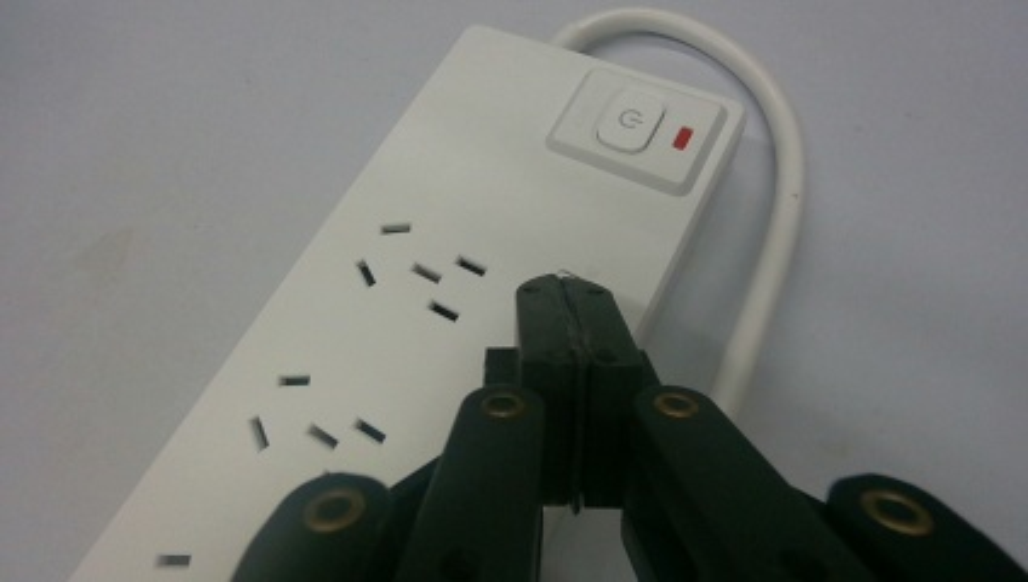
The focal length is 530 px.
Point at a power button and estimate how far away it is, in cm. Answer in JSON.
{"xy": [634, 115], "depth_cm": 13.3}
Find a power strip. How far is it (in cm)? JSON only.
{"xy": [541, 173], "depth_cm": 13.4}
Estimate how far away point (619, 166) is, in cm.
12.9
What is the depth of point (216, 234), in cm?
17.6
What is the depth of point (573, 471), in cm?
7.9
